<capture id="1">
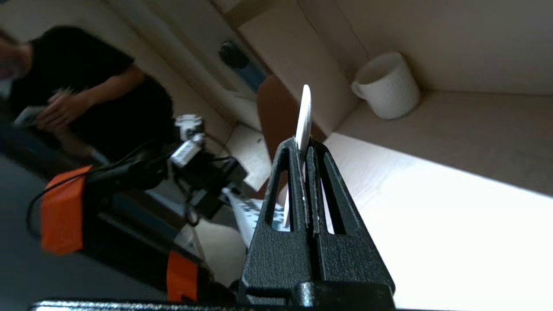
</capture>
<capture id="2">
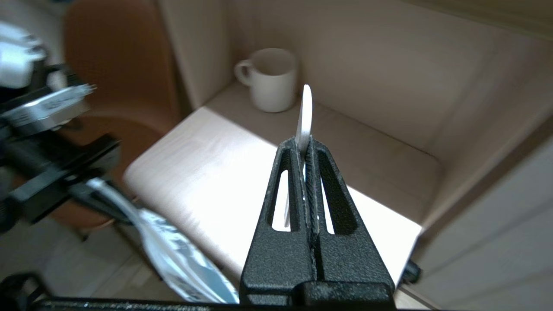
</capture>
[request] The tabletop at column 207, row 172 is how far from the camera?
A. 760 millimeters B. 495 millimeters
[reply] B
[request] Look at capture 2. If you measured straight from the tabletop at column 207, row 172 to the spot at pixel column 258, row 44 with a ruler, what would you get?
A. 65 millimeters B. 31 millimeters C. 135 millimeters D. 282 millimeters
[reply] D
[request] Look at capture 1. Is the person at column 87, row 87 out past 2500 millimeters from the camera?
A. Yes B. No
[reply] B
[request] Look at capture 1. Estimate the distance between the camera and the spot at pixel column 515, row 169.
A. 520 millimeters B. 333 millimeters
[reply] B
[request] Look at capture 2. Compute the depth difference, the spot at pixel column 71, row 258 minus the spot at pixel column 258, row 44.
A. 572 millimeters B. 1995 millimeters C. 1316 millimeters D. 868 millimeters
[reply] A
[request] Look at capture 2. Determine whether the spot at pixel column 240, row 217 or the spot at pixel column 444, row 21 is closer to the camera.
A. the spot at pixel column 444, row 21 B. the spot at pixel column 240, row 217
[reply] A
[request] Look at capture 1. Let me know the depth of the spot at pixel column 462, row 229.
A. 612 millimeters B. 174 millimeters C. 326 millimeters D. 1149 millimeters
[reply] C
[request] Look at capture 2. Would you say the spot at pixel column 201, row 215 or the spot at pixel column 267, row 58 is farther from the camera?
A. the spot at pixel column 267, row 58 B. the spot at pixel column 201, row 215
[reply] A
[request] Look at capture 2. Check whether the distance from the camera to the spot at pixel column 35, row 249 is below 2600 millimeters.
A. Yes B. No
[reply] A
